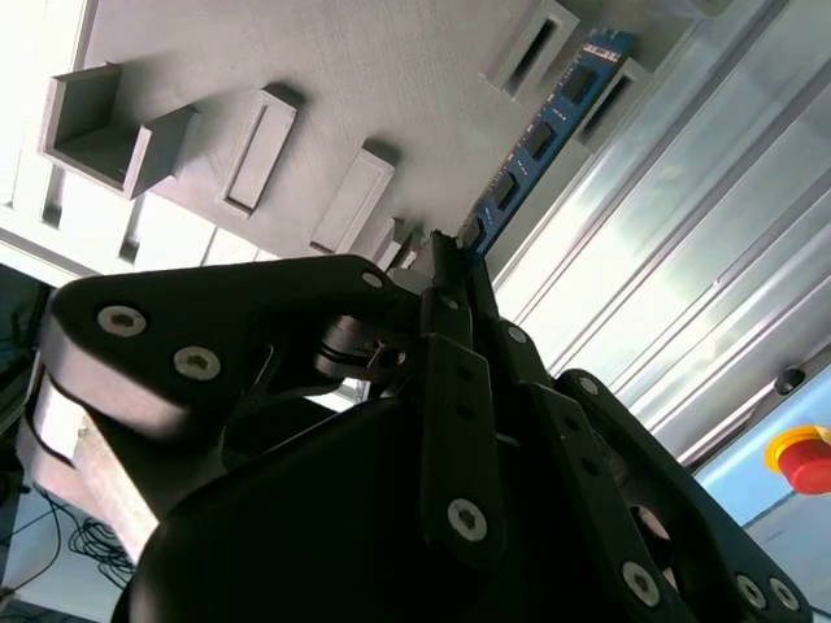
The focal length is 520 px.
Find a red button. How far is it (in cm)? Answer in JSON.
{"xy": [805, 457], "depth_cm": 26.7}
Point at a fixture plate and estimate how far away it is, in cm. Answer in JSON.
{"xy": [325, 91], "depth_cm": 21.9}
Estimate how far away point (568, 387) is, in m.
0.12
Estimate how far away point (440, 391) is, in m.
0.09
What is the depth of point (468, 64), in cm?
21.2
